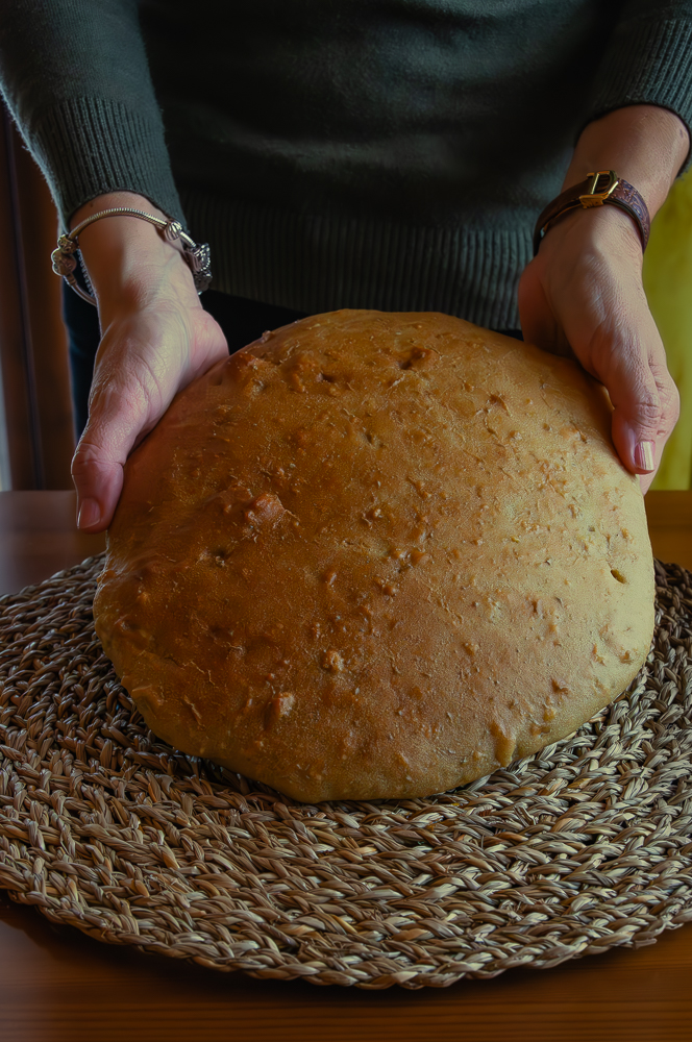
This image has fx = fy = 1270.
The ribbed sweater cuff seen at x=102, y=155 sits 70.2 centimetres from the camera.
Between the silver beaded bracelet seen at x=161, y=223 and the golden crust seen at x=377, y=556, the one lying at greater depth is the silver beaded bracelet.
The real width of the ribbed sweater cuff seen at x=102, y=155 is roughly 8.5 centimetres.
